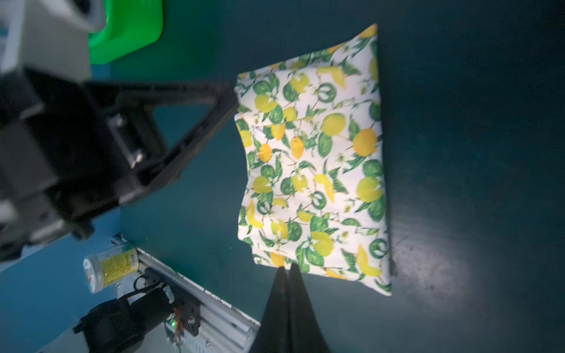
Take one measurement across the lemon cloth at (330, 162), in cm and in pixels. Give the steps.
Actual size ≈ 16.4 cm
Edge pixels: (247, 167), (381, 159)
Apparent size = √((381 - 247)² + (167 - 159)²) = 134 px
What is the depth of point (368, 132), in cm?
19.0
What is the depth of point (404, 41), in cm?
18.4
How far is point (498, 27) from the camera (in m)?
0.153
